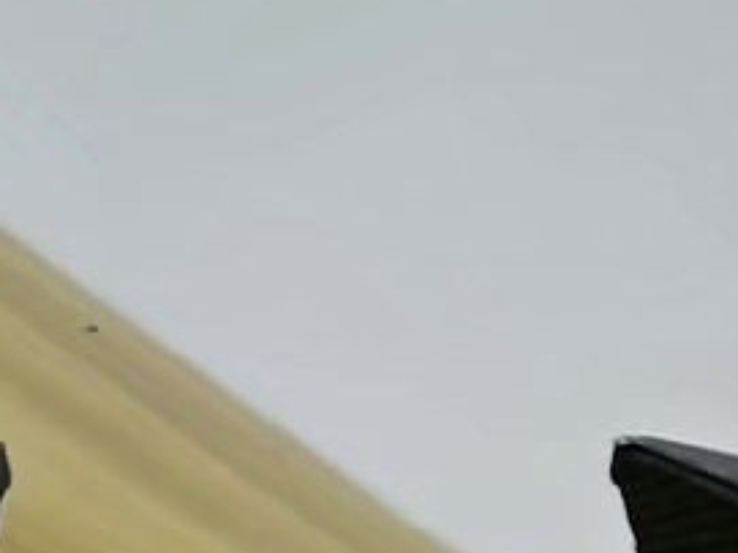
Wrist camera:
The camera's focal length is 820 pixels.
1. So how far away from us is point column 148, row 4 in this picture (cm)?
around 45.5 cm
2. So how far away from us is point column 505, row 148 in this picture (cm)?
around 50.0 cm
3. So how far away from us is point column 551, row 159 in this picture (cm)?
around 50.4 cm
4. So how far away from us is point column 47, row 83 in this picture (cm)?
around 45.8 cm
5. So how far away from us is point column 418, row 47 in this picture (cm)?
around 48.0 cm
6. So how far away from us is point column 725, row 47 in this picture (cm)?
around 50.0 cm
